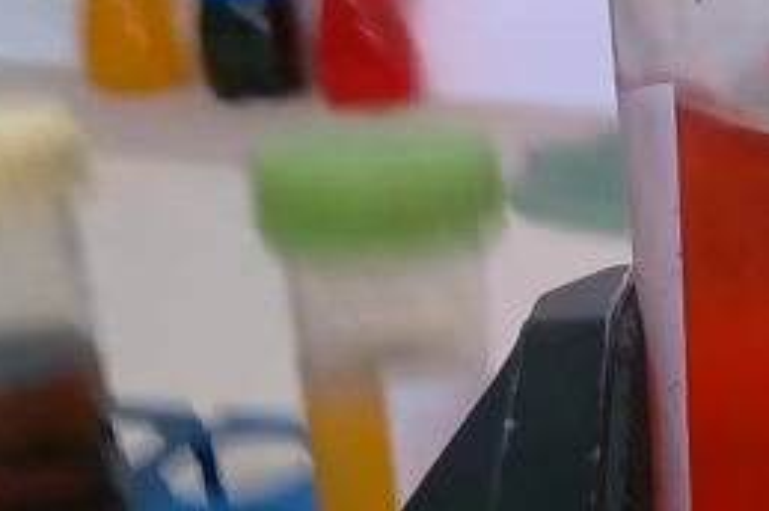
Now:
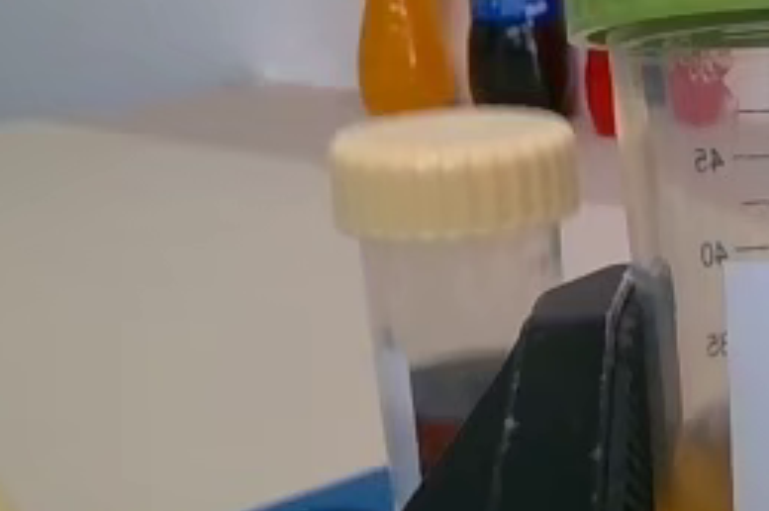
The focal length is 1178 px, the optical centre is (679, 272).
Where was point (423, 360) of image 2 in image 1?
out of view
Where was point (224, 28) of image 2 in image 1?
out of view
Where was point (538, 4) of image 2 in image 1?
out of view
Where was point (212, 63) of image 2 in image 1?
out of view
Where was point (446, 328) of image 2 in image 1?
out of view
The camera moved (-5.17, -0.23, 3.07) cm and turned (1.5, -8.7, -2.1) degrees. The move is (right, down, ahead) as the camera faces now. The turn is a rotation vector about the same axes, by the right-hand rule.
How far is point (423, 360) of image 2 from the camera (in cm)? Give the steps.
Match in image 1: out of view, so can't triangulate
Depth by eye: about 16.2 cm
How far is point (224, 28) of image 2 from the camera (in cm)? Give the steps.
Match in image 1: out of view, so can't triangulate
Depth by eye: about 92.9 cm
